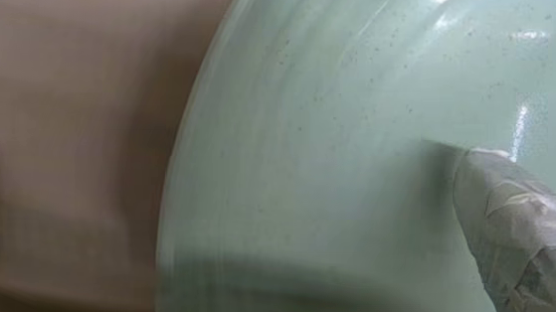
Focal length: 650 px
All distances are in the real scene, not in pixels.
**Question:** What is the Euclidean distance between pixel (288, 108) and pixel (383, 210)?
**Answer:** 3.1 cm

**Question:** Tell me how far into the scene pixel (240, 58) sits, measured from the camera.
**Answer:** 13.5 cm

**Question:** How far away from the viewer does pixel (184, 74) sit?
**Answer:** 13.5 cm

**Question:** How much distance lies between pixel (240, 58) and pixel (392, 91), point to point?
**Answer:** 3.3 cm

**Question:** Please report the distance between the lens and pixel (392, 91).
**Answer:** 14.2 cm

